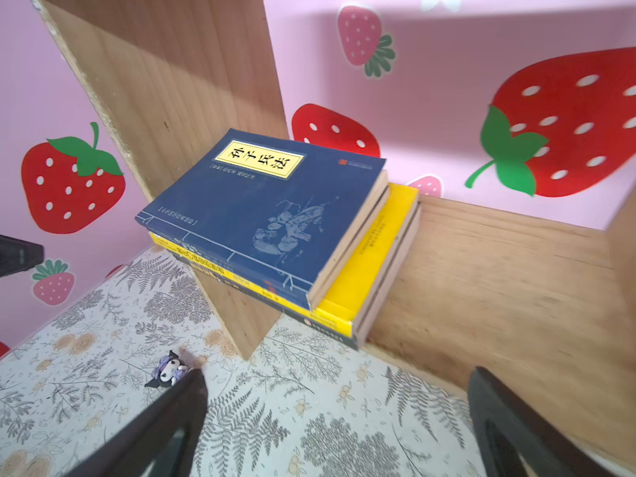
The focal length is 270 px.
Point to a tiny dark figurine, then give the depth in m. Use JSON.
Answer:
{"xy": [169, 370], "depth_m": 0.407}

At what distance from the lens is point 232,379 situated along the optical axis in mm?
416

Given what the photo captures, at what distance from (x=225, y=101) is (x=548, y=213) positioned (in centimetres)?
44.7

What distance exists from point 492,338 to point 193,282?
0.548 meters

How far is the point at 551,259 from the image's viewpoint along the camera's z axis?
221 millimetres

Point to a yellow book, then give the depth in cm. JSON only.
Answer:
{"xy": [376, 255], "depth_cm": 19.2}

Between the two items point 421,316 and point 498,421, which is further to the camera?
point 421,316

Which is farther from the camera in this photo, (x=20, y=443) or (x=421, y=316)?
(x=20, y=443)

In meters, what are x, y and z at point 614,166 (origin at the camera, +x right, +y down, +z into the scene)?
(0.360, -0.082, 0.296)

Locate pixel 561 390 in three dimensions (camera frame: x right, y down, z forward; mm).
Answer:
(147, 86, 151)

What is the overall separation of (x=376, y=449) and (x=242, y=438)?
0.558 ft

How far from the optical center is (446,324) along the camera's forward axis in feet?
0.636

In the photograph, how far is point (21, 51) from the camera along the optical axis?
0.494 m

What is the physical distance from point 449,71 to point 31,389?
760 millimetres

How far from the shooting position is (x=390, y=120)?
15.91 inches

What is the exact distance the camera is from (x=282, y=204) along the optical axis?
0.705 feet

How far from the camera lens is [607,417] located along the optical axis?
138 millimetres

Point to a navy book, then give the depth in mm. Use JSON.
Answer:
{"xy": [265, 207], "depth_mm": 217}

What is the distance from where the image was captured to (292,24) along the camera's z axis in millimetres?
399

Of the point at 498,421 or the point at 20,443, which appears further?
the point at 20,443
